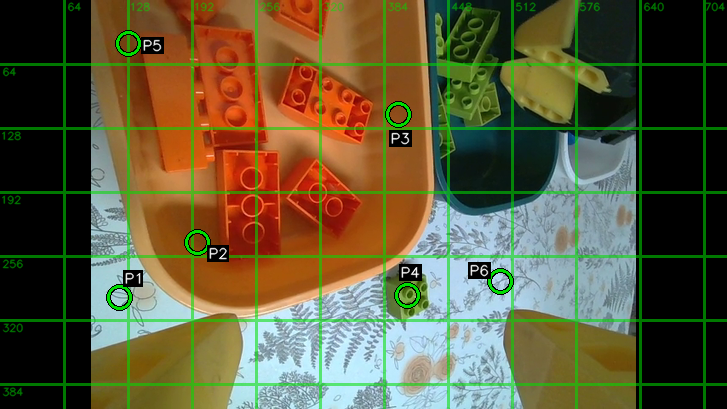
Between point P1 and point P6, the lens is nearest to point P1.
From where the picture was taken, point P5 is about 17 centimeters away.
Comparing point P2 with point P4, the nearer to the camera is point P2.
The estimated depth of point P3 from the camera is 22 centimeters.
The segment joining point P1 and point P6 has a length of 36 centimeters.
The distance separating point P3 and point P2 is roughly 15 centimeters.
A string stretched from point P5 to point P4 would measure 25 centimeters.
